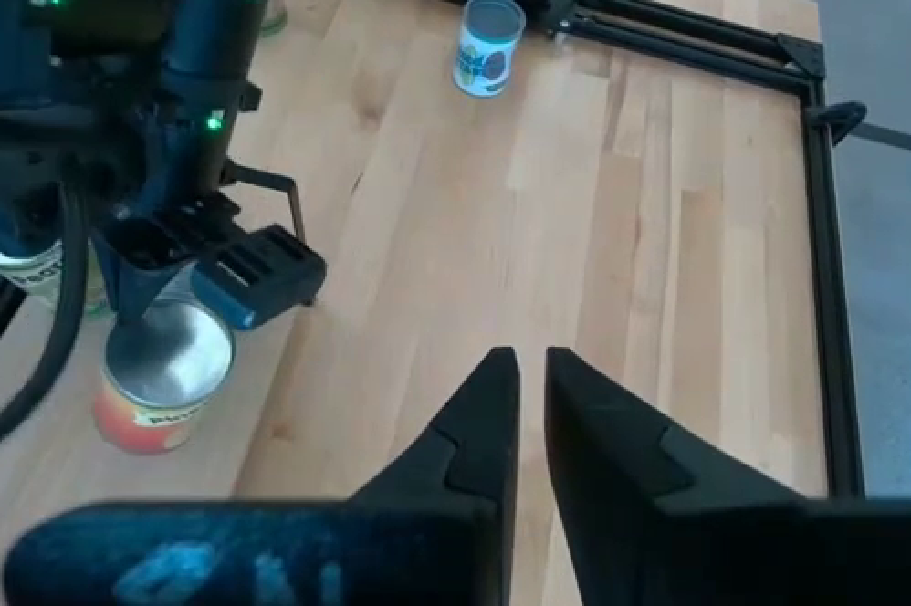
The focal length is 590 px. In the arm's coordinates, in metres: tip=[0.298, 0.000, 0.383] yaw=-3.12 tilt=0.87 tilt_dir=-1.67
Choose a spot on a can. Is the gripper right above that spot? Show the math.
Can: pixel (168, 347)
Spot straight below the gripper: (406, 543)
Error right in the picture ≈ -0.147 m
Error up in the picture ≈ 0.086 m
Picture right, in the arm's axes = (cos(yaw), sin(yaw)) = (cos(-3.12), sin(-3.12)) = (-1.000, -0.022)
Picture up, in the arm's axes = (-sin(yaw), cos(yaw)) = (0.022, -1.000)
Move = error right * picture right + error up * picture up = -0.147 * (-1.000, -0.022) + 0.086 * (0.022, -1.000) = (0.149, -0.083) m
Goal = tip + move = (0.298, 0.000) + (0.149, -0.083) = (0.447, -0.083) m
Length of the move = sqrt(0.149^2 + (-0.083)^2) = 0.171 m
Lined up (within 0.02 m)? 0.171 >= 0.02, so no
